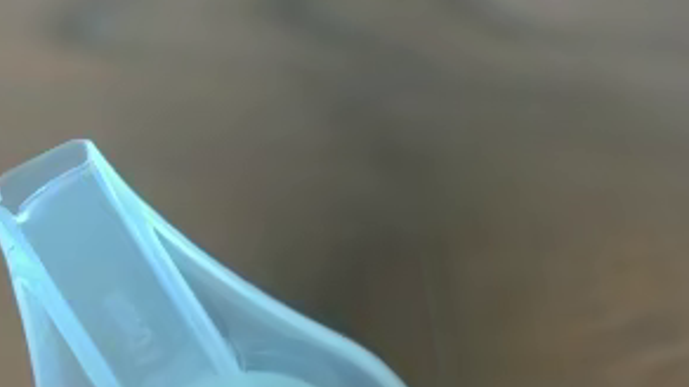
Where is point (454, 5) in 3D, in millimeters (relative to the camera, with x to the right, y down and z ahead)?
(48, -83, 348)

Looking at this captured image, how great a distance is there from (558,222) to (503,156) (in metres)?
0.033

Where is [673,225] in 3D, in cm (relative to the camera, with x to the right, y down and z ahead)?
(12.6, 1.2, 31.2)

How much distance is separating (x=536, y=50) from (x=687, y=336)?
0.131 meters

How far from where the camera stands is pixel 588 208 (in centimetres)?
31.0

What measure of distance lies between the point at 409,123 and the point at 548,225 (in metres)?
0.067

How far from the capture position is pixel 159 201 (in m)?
0.282

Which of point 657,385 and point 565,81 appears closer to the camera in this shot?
point 657,385

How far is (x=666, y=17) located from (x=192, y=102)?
0.218 m

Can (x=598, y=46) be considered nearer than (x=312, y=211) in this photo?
No

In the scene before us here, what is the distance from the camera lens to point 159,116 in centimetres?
29.9

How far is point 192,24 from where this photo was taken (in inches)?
12.67

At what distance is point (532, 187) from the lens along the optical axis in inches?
12.21

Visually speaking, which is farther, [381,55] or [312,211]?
[381,55]

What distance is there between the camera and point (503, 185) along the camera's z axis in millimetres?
309

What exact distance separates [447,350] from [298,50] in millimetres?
137

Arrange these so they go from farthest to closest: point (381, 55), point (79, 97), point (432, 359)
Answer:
point (381, 55), point (79, 97), point (432, 359)

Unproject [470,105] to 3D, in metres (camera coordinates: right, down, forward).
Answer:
(0.051, -0.037, 0.324)

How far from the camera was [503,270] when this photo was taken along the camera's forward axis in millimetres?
292

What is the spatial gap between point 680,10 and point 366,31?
14.7 centimetres

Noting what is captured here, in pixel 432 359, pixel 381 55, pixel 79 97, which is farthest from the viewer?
pixel 381 55

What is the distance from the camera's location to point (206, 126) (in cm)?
30.0

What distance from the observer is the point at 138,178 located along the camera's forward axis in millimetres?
285
